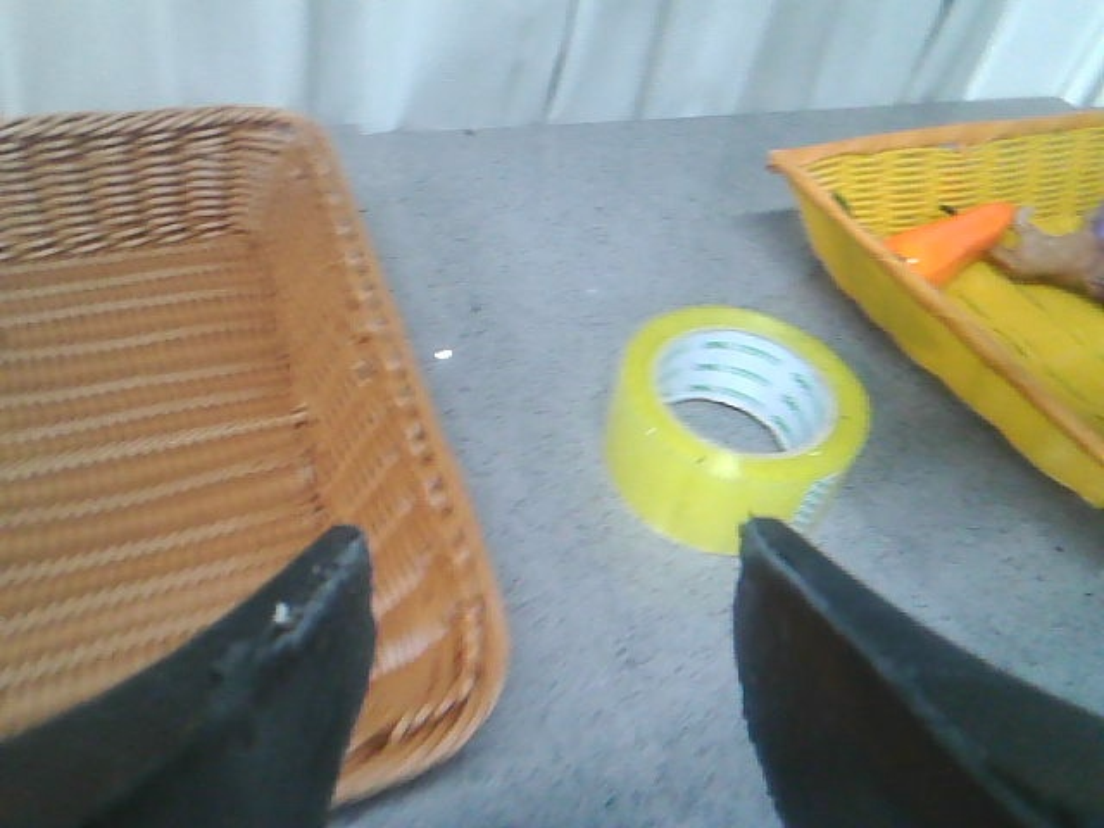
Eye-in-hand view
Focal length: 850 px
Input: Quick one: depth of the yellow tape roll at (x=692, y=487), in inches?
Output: 13.7
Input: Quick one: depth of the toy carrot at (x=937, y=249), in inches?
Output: 19.0
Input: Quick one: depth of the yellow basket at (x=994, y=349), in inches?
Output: 15.5
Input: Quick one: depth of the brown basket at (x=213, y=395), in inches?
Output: 14.3
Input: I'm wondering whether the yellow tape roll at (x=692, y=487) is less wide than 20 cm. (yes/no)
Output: Yes.
